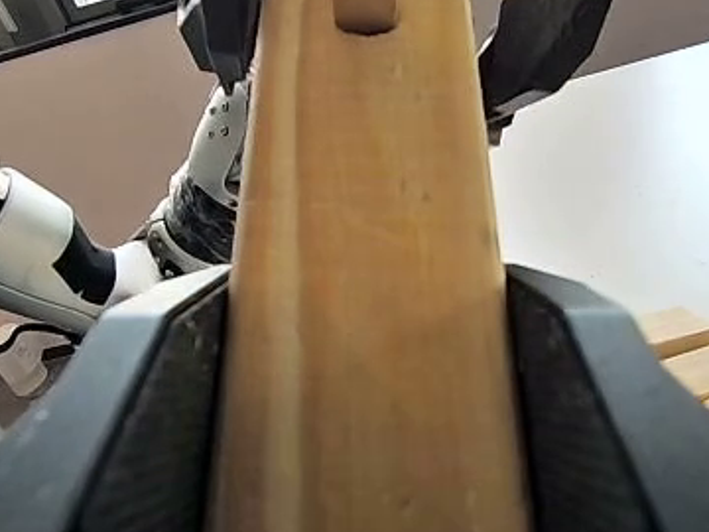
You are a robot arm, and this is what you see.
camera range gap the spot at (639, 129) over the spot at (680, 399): 567 millimeters
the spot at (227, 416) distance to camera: 82 millimeters
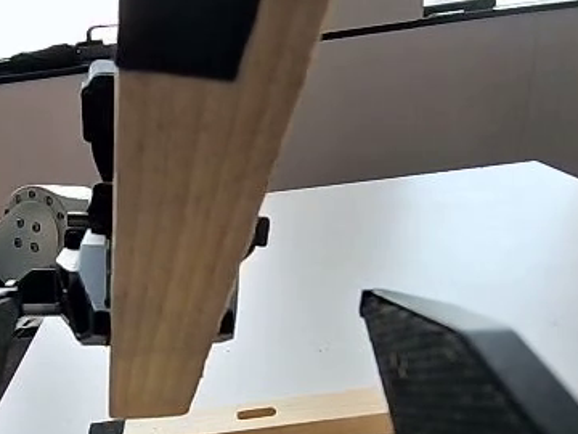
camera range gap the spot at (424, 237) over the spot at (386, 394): 562 millimeters
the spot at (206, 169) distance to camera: 87 millimeters
